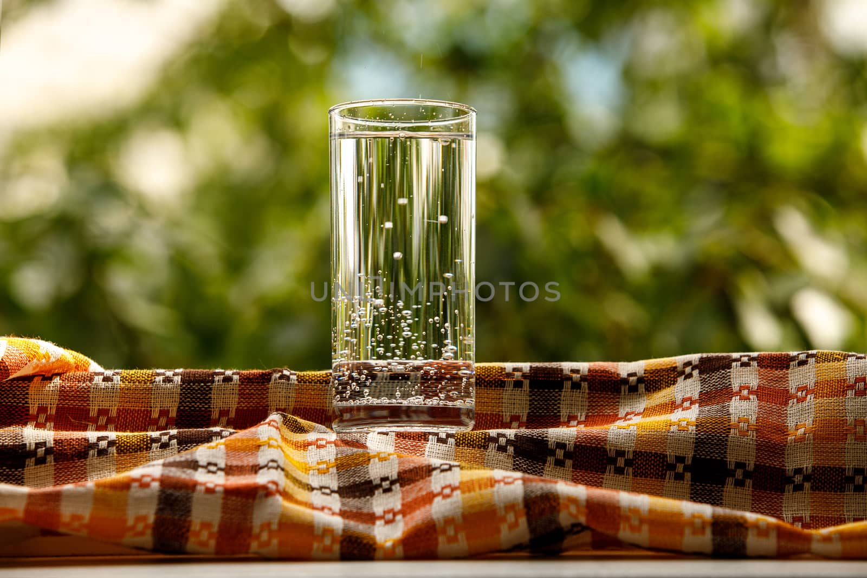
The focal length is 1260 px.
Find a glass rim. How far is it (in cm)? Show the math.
Position in the image: (394, 122)
Edge pixels: (328, 110), (475, 112)
Size in pixels = √((475 - 328)² + (112 - 110)²) = 147 px
Actual size ≈ 6.4 cm
Distance from the camera = focal length · actual size / size in pixels = 1260 · 6.4 / 147 = 54.9 cm
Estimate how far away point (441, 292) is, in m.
0.545
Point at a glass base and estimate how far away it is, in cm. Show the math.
Position in the image: (403, 417)
Edge pixels: (336, 420), (474, 417)
Size in pixels = √((474 - 336)² + (420 - 417)²) = 138 px
Actual size ≈ 5.9 cm
Distance from the camera = focal length · actual size / size in pixels = 1260 · 5.9 / 138 = 53.9 cm
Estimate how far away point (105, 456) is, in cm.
50.4
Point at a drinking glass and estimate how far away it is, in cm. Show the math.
Position in the image: (401, 265)
Edge pixels: (401, 99), (404, 426)
Size in pixels = √((404 - 401)² + (426 - 99)²) = 327 px
Actual size ≈ 14.2 cm
Distance from the camera = focal length · actual size / size in pixels = 1260 · 14.2 / 327 = 54.7 cm
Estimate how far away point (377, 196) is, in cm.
54.3
